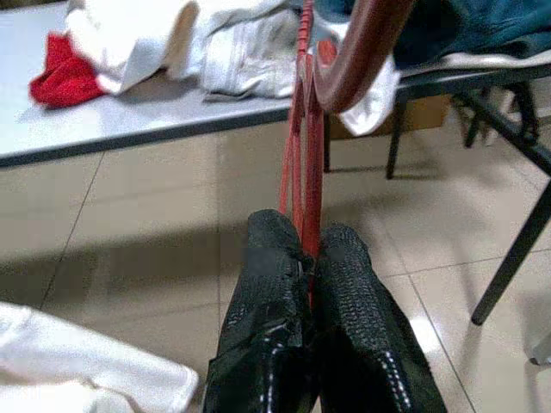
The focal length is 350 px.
is pixel x=209, y=275 behind pixel x=431, y=343 depth-wise yes
How far does pixel x=209, y=275 sit from pixel x=431, y=343 in inches? Roughly is fine. 25 in
Depth estimate for pixel x=45, y=77, please. I need it in inches. Roughly is fine. 14 in
Need the closer of pixel x=186, y=103 and pixel x=507, y=340 to the camera. pixel x=186, y=103
Give me the depth of pixel x=438, y=277. I need it in inches. Roughly is fine. 37 in
I want to know how far pixel x=139, y=38 is from the camera. I need it in inches. Roughly is fine. 12 in
